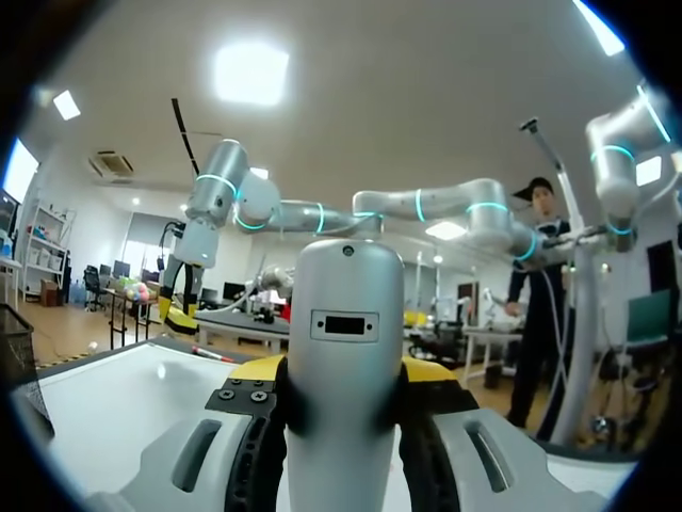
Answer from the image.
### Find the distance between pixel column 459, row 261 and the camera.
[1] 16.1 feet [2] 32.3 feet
1

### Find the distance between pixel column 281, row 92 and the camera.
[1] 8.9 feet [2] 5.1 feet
2

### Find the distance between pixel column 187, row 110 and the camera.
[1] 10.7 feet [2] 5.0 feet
2

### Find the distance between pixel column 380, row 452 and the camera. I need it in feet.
0.2 feet

